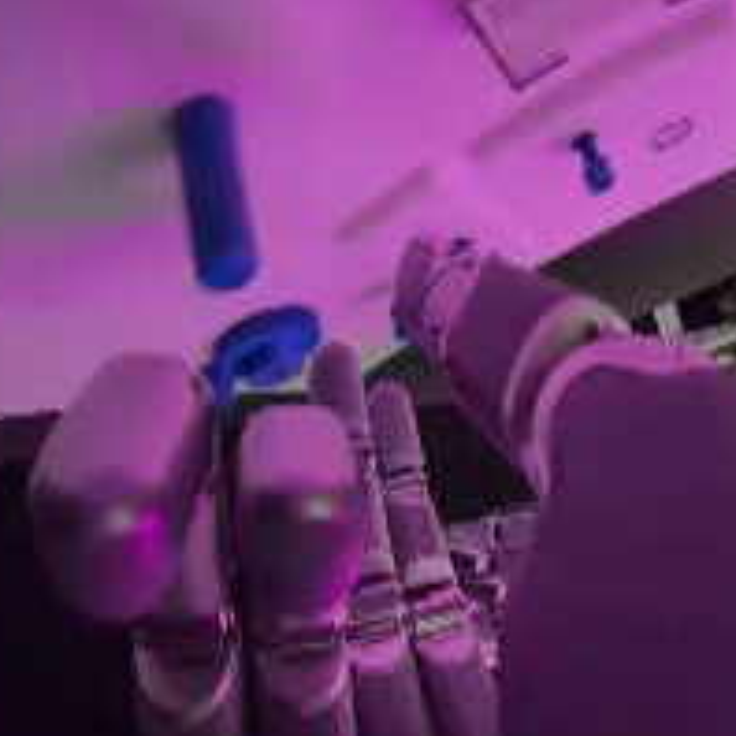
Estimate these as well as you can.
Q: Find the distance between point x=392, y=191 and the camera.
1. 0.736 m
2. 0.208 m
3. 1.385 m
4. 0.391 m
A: 2.
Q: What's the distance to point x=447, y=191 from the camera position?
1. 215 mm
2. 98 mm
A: 1.
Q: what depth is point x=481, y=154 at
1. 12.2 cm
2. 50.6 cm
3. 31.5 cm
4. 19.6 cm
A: 4.
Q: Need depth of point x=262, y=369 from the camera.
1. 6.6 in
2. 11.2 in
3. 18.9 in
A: 2.
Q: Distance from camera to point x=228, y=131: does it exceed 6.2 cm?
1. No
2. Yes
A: 2.
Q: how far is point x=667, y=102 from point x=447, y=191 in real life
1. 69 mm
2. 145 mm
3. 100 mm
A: 3.
